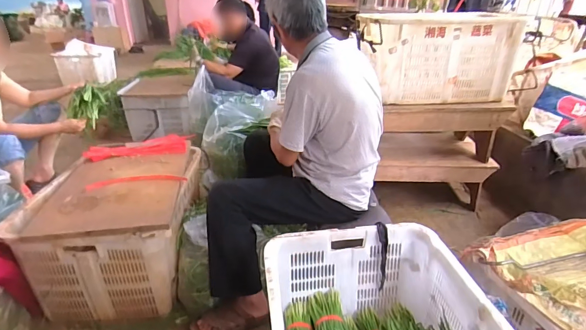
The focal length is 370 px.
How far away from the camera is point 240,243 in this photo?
1.088 metres

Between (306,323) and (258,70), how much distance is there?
192.1 cm

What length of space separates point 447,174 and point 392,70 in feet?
1.687

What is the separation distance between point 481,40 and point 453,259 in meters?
0.983

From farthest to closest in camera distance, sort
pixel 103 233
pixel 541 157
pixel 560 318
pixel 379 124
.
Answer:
pixel 541 157, pixel 379 124, pixel 103 233, pixel 560 318

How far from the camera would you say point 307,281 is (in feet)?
3.523

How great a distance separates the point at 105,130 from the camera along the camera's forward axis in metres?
2.668

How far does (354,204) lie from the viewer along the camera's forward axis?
1116 millimetres

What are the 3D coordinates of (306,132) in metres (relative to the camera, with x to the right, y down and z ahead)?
(0.041, -0.094, 1.088)

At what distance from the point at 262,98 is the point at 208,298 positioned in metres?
1.053

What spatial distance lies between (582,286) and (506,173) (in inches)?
38.43

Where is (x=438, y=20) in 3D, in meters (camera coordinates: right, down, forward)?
(0.562, -0.553, 1.426)

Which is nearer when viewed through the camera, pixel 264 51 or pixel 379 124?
pixel 379 124

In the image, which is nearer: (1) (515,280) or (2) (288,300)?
(1) (515,280)

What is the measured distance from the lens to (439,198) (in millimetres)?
1757

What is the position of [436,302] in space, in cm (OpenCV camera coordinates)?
(37.7, 36.0, 94.0)

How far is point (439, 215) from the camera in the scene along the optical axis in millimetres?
1636

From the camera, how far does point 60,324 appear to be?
1147 millimetres

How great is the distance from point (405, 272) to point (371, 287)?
0.111 metres

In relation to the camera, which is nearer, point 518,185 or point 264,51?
point 518,185

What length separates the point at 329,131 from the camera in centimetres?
107.3

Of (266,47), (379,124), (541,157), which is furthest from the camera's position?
(266,47)

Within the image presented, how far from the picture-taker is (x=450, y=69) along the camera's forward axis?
1480 millimetres
